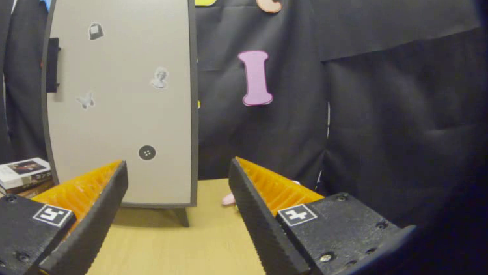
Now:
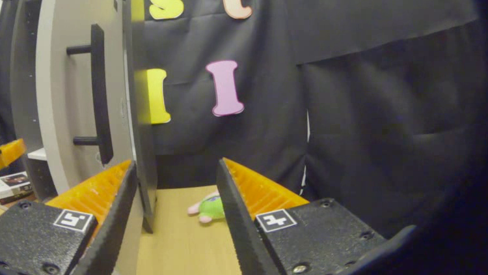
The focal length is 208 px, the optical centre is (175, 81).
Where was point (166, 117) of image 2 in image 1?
hidden
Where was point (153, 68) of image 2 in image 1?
hidden
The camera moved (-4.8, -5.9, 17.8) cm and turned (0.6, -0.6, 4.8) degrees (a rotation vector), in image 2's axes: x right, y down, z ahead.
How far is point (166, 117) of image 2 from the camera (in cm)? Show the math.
In image 1: hidden, so can't triangulate
Estimated depth ≈ 87.5 cm
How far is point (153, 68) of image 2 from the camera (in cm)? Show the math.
In image 1: hidden, so can't triangulate
Estimated depth ≈ 91.4 cm
